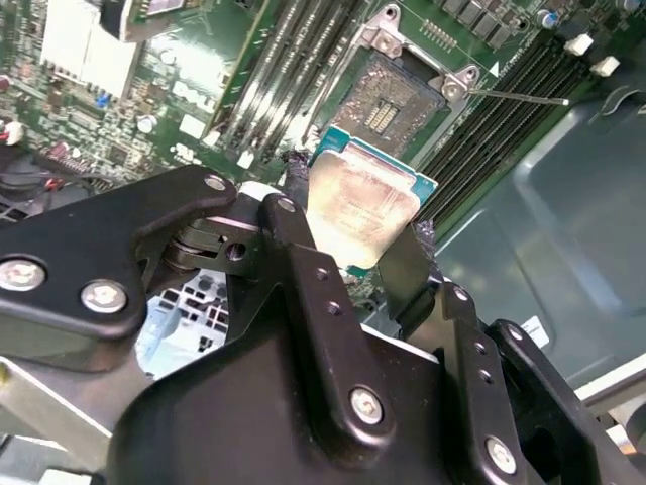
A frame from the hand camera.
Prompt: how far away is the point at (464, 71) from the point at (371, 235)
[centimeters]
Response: 12.9 cm

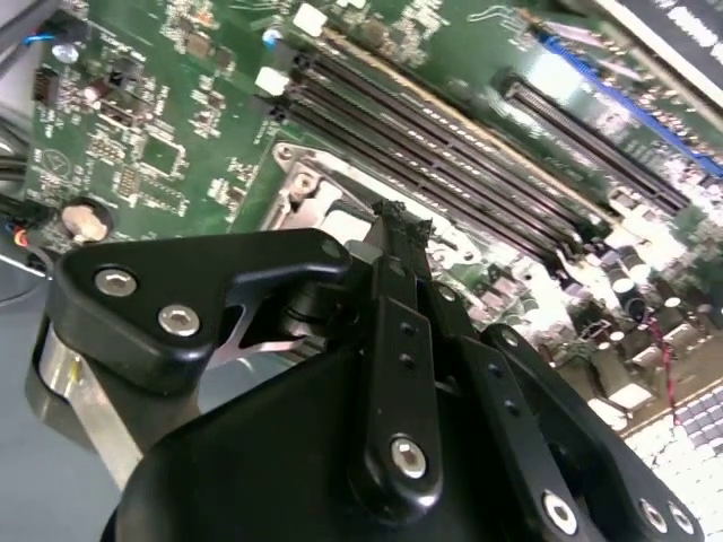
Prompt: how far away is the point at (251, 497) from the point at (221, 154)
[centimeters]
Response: 15.8 cm

